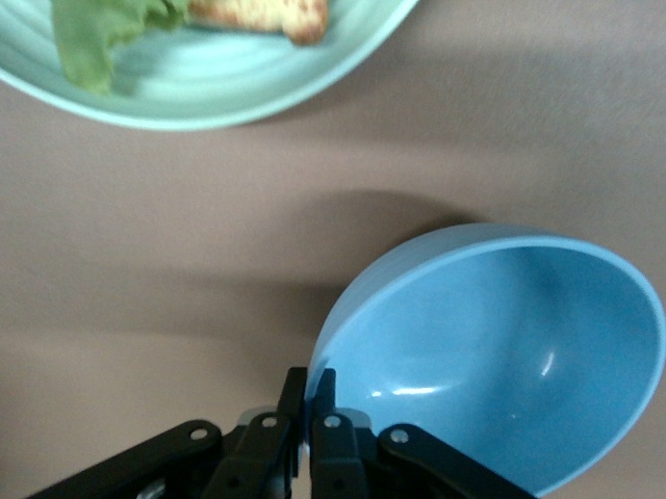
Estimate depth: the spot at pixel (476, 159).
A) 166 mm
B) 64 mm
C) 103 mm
A
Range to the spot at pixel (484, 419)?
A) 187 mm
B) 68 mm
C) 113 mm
A
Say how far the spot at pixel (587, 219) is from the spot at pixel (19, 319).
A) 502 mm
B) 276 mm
B
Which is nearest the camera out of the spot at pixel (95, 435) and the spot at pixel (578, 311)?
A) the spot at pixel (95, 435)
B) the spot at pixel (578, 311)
B
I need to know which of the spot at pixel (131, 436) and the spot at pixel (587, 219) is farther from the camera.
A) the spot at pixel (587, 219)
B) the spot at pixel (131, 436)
B
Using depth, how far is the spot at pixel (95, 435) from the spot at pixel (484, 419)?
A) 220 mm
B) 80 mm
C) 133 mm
A
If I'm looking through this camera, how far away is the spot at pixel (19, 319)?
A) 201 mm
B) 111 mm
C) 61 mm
A
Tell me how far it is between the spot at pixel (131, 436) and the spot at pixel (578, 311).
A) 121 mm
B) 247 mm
B
